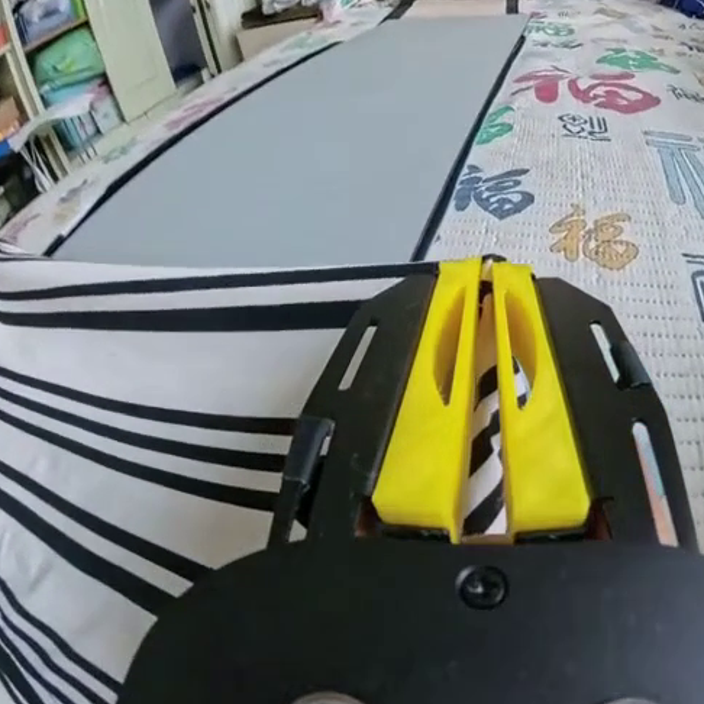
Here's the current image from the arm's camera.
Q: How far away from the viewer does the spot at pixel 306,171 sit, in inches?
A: Roughly 22.2in.
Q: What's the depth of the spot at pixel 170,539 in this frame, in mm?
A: The spot at pixel 170,539 sits about 292mm away.
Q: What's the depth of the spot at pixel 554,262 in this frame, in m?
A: The depth is 0.352m.
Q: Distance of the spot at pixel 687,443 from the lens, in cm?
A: It's 22.2cm away.
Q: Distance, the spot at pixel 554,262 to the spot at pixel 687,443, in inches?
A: 8.3in or so.
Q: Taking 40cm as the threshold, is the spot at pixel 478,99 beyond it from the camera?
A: yes
